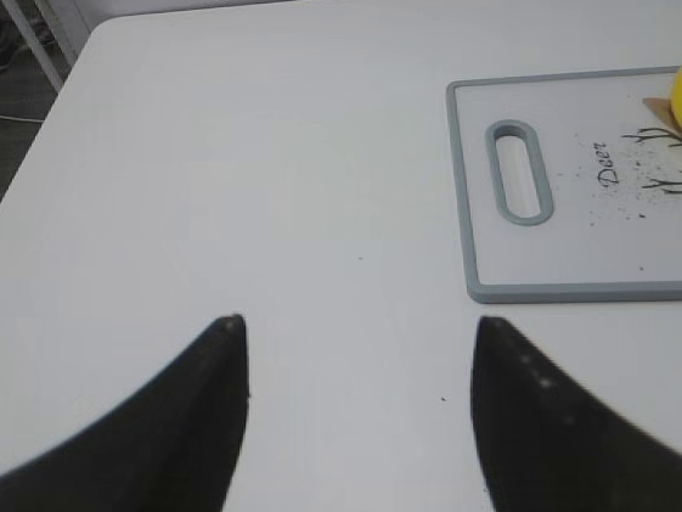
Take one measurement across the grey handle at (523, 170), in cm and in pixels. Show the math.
Real span ~ 4.0 cm
Edge pixels: (492, 177), (543, 167)
Span in the image = sqrt((543 - 492)**2 + (177 - 167)**2) = 52 px
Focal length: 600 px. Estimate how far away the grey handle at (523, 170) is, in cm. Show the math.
Depth = focal length * real span / span in the image = 600 * 4.0 / 52 = 46.2 cm
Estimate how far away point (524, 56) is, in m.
0.557
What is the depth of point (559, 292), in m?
0.384
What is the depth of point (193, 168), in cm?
51.4
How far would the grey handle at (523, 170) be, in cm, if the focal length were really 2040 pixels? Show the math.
Depth = focal length * real span / span in the image = 2040 * 4.0 / 52 = 156.9 cm
